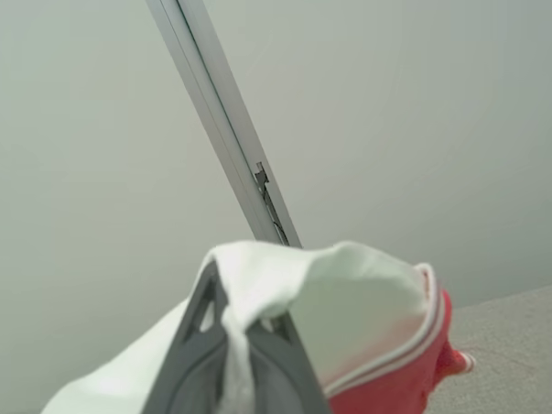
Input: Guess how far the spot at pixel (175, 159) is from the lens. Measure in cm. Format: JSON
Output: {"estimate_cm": 68.4}
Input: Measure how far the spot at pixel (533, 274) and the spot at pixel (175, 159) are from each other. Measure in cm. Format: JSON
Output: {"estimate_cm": 56.9}
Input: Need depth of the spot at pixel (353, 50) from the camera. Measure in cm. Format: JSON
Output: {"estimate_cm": 60.3}
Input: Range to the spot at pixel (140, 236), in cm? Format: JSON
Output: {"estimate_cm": 74.1}
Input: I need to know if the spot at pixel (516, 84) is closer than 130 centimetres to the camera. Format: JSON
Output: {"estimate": true}
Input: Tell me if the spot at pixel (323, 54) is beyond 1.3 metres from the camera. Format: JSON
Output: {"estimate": false}
